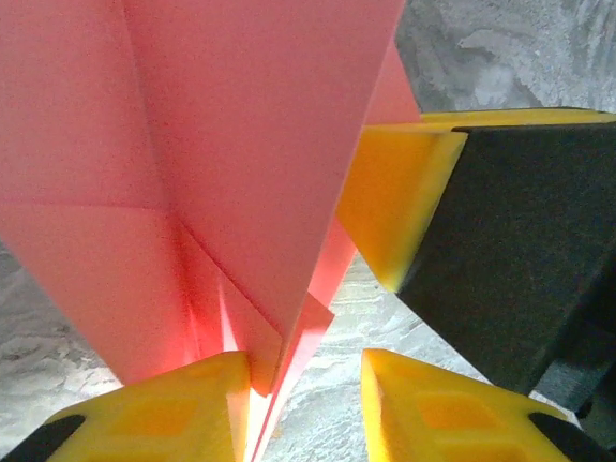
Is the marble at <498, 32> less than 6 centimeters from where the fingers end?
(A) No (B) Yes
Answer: (A)
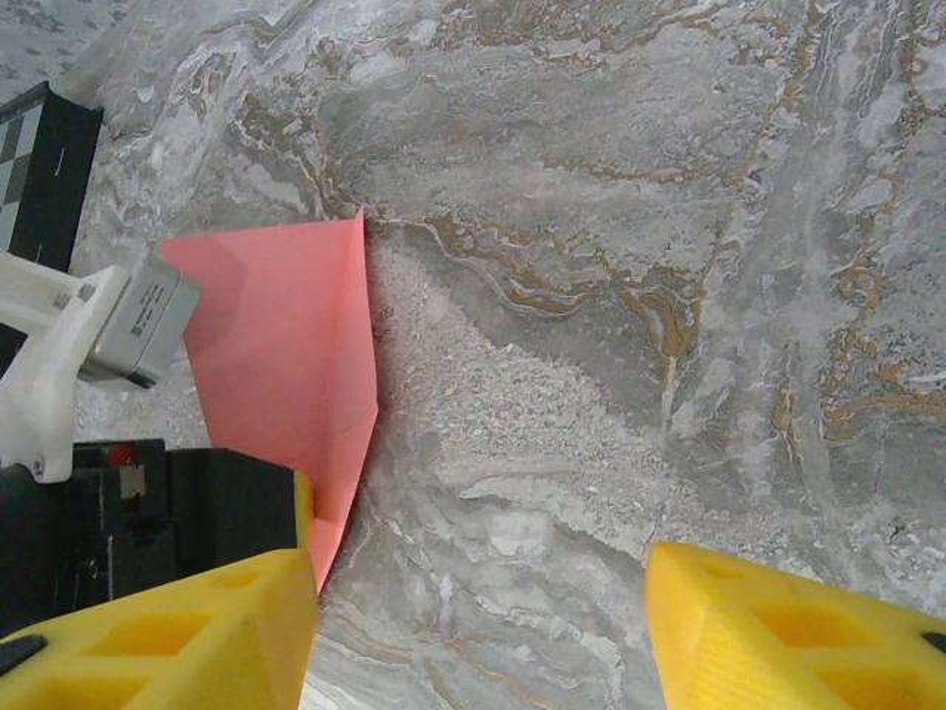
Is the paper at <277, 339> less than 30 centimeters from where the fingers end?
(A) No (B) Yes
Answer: (B)
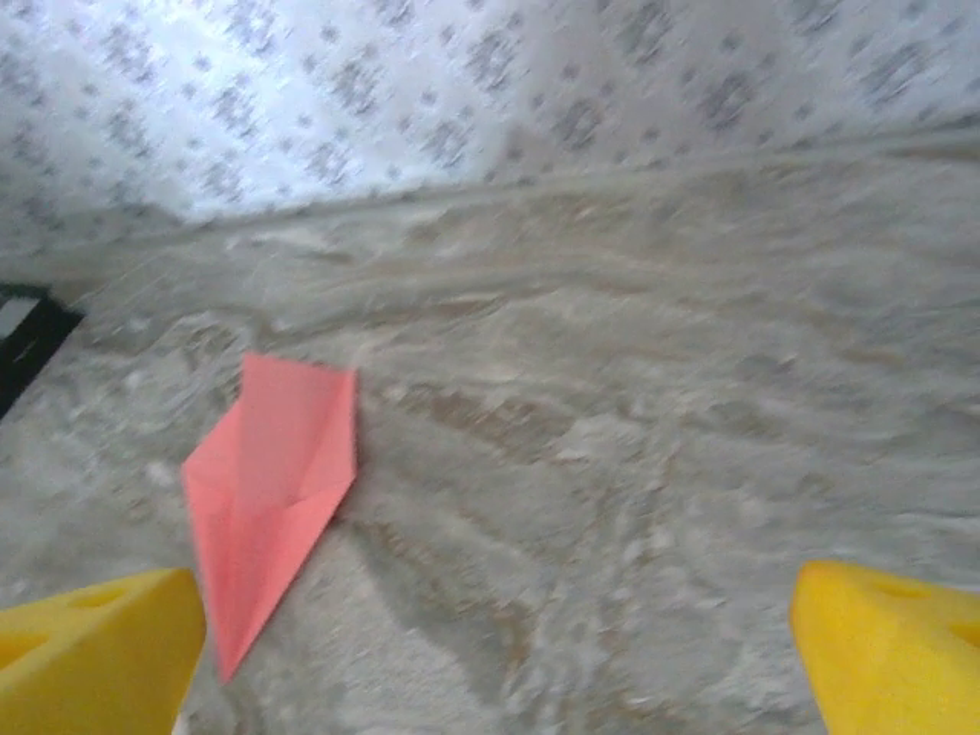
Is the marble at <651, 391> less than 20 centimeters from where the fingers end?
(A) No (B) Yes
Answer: (A)
